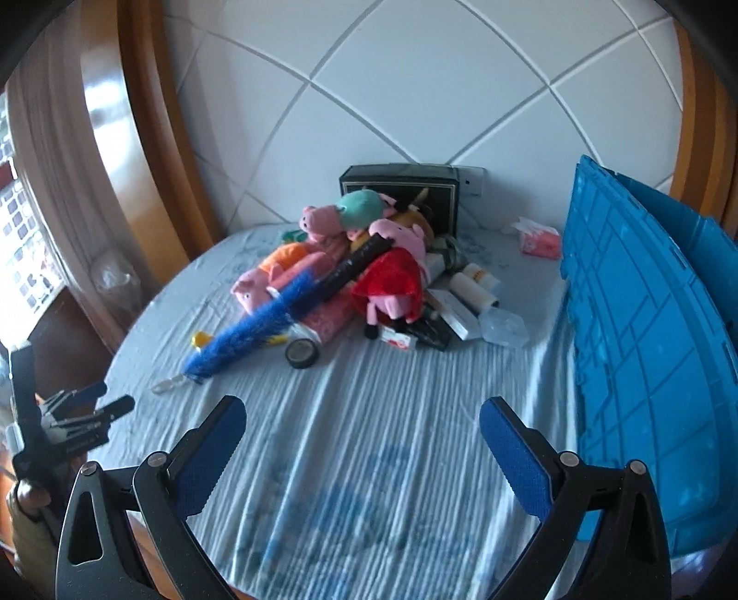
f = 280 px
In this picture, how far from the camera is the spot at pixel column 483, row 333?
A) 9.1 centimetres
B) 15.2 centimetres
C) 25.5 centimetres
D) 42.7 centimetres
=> D
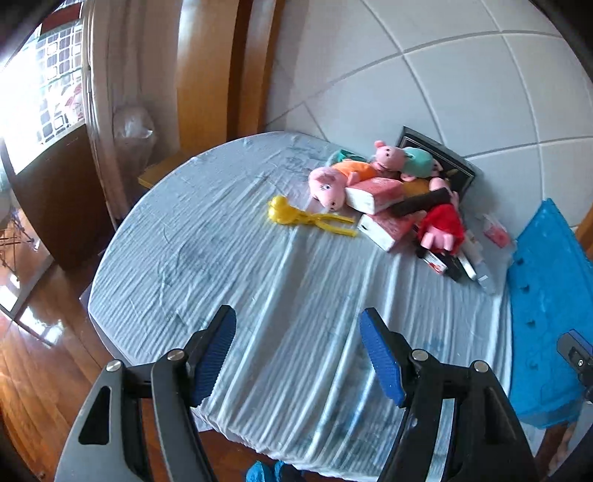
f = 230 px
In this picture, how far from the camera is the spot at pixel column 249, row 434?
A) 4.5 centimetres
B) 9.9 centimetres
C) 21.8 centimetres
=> C
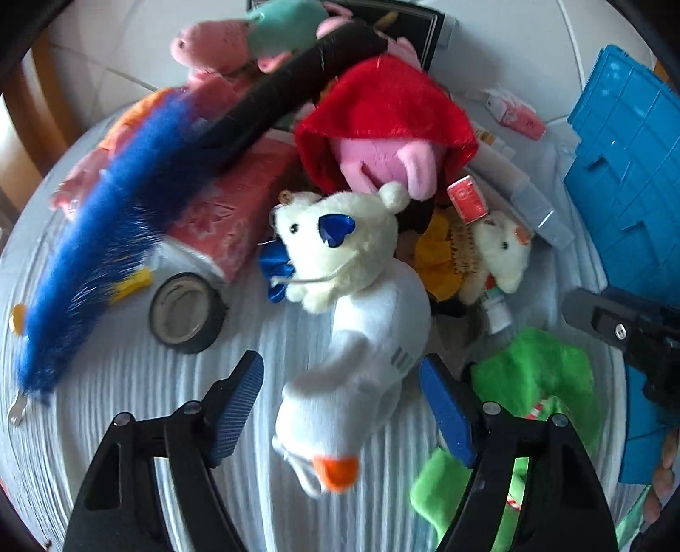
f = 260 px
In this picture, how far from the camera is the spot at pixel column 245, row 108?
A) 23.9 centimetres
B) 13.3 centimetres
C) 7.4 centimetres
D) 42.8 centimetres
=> B
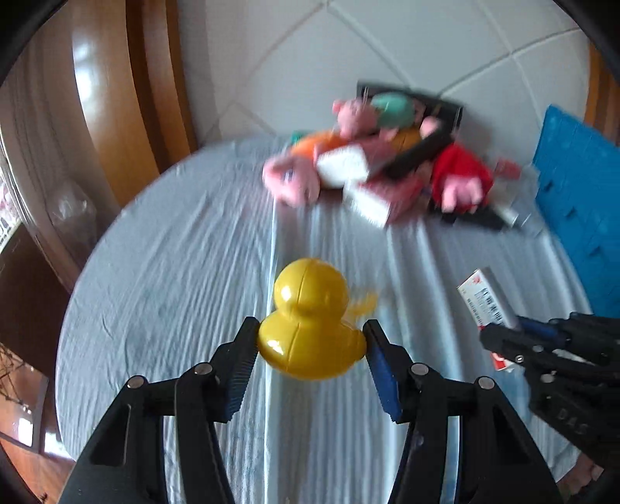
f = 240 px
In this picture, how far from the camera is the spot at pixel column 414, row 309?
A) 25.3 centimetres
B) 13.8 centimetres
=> A
